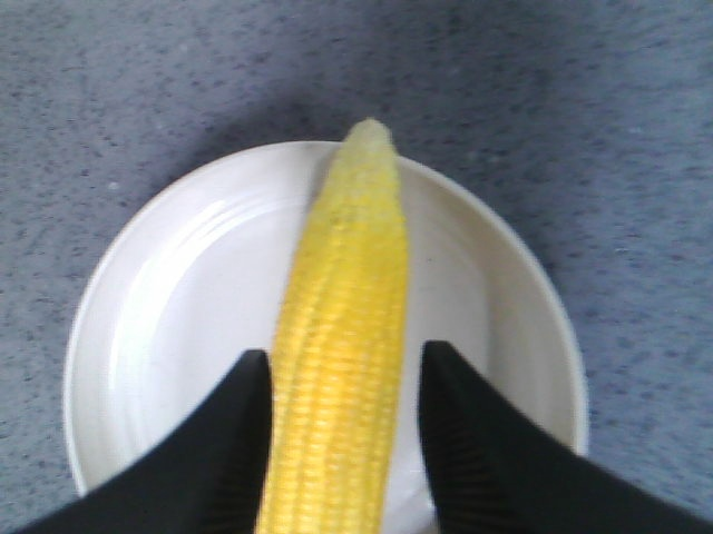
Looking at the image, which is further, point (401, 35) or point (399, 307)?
point (401, 35)

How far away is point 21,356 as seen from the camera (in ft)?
0.79

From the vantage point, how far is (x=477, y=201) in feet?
0.58

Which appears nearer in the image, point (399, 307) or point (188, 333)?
point (399, 307)

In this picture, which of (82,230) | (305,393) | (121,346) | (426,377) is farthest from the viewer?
(82,230)

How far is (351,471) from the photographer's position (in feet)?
0.54

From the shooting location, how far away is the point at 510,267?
17.8cm

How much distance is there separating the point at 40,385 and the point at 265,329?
0.357 ft

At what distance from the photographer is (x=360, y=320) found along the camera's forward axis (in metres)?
0.17

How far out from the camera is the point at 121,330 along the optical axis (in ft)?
0.70

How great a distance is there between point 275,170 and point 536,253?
0.10 meters

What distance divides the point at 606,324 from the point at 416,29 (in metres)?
0.13

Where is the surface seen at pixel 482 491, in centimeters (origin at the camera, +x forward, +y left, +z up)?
(7.7, -1.9, -3.5)

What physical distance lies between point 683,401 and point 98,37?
0.26 metres

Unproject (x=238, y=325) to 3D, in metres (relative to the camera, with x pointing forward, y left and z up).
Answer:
(0.214, 0.042, -0.034)

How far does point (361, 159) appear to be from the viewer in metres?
0.17

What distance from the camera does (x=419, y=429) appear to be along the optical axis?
11.5 cm

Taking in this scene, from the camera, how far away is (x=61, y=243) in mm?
238

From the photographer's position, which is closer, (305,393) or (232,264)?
(305,393)

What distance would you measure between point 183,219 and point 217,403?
12.0cm

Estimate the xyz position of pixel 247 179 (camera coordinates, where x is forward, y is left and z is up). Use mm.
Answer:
(195, 35, 21)

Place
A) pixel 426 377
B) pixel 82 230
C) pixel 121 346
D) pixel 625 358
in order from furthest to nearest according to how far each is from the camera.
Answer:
1. pixel 82 230
2. pixel 121 346
3. pixel 625 358
4. pixel 426 377

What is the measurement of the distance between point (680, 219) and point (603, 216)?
0.02 meters
